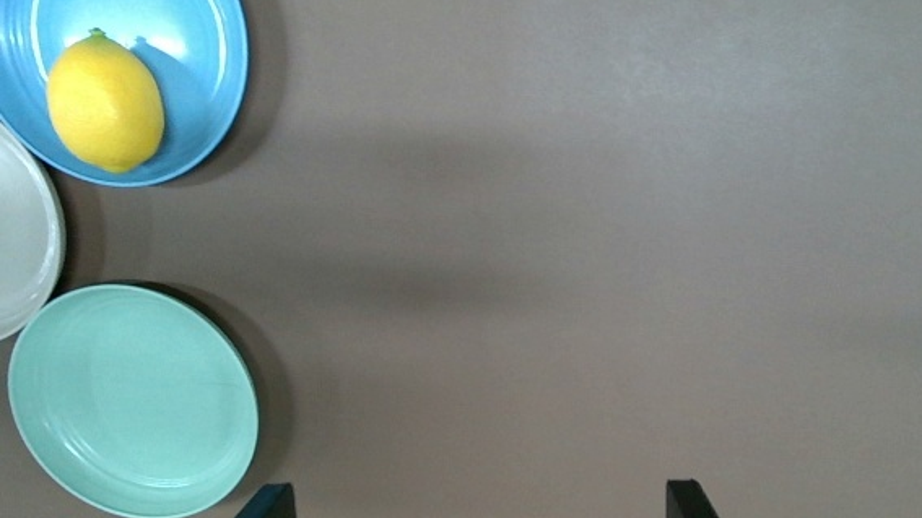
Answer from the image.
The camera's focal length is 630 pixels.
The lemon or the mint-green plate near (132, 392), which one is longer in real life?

the mint-green plate

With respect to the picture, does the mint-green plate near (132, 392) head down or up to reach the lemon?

up

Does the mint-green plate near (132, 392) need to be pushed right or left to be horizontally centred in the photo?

right

